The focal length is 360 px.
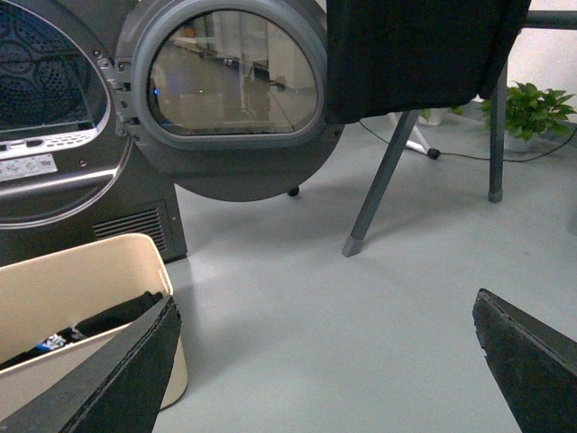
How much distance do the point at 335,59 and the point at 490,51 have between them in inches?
15.94

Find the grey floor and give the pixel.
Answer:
(361,315)

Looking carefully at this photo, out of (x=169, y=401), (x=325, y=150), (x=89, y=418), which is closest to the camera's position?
(x=89, y=418)

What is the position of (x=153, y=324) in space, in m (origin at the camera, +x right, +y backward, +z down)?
(-0.033, -0.086, 0.025)

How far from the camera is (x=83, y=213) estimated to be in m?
0.806

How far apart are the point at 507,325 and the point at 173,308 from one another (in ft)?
0.279

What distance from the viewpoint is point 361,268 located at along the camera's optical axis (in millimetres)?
1058

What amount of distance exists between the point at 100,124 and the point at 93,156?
7.1 centimetres

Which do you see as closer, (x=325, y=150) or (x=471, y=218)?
(x=325, y=150)

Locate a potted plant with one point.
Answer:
[536,108]

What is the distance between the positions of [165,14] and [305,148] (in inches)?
14.43

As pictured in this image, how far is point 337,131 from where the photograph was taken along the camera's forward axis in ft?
2.587

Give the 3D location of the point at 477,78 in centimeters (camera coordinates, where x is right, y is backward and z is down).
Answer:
(43.6, -82.3, -33.1)

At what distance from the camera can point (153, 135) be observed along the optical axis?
0.735 metres

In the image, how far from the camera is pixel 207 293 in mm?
948

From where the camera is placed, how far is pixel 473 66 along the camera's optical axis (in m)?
0.801

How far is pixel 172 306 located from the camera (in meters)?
0.098

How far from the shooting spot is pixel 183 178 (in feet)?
2.740

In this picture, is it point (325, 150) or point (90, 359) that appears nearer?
point (90, 359)
